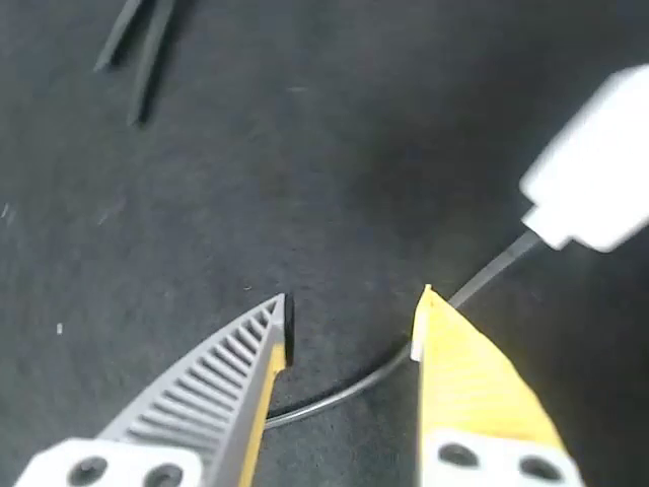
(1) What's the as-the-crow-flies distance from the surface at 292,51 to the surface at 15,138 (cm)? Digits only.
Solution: 10.7
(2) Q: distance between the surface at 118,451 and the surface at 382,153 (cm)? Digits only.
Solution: 12.2
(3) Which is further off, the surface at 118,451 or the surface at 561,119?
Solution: surface at 561,119
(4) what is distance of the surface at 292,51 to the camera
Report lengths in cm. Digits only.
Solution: 15.7
